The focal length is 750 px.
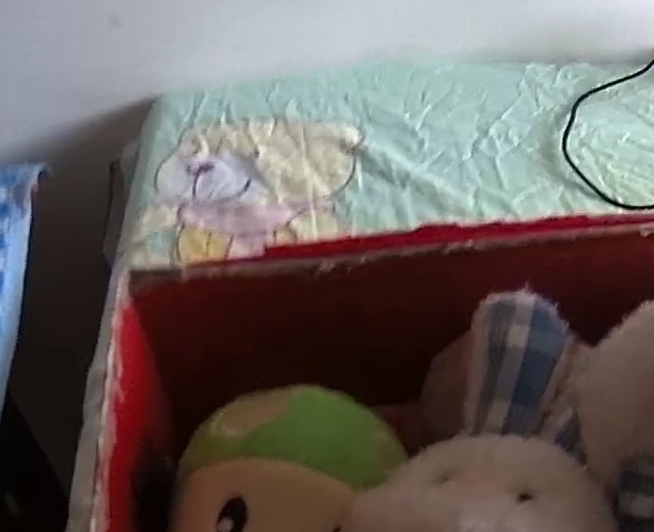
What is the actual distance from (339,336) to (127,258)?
23.8cm

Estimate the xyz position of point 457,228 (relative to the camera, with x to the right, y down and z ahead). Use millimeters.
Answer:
(46, -14, 262)

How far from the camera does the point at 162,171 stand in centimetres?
54.3

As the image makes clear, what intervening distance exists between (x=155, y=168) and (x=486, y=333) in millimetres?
379

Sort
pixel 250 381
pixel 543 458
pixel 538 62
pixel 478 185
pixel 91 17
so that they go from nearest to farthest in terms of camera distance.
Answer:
1. pixel 543 458
2. pixel 250 381
3. pixel 478 185
4. pixel 91 17
5. pixel 538 62

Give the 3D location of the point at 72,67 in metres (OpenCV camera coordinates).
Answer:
(-0.221, -0.182, 0.622)

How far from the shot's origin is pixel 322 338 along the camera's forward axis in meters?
0.273

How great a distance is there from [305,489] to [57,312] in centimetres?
65.4

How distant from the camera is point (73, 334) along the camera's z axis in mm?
804

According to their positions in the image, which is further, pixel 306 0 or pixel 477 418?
pixel 306 0

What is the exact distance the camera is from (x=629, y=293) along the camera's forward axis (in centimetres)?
27.3

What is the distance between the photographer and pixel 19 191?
0.559 meters

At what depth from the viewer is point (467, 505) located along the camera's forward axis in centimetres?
16.8

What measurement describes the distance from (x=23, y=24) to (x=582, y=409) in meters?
0.575

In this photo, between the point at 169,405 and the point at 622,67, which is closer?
the point at 169,405

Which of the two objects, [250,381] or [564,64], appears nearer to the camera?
[250,381]

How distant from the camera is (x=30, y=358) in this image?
813mm

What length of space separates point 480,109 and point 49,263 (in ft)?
1.499

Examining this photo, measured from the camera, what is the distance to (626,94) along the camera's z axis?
61.3 cm

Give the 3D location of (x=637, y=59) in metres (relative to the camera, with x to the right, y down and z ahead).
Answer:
(0.295, -0.209, 0.664)

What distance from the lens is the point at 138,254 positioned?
47.1cm

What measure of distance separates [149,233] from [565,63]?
0.412m

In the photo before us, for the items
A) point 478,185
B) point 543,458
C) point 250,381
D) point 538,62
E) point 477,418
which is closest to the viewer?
point 543,458
